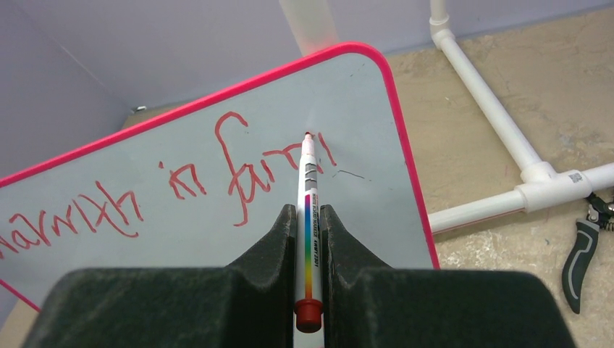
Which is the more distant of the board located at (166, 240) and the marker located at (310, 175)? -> The more distant is the board.
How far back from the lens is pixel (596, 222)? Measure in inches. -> About 13.2 inches.
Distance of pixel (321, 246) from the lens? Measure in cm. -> Roughly 11.7 centimetres from the viewpoint.
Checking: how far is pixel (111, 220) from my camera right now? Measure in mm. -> Close to 262 millimetres.
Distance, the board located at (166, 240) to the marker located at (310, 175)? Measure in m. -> Roughly 0.170 metres in a straight line.
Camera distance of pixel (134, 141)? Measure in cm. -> Its depth is about 22.1 centimetres.
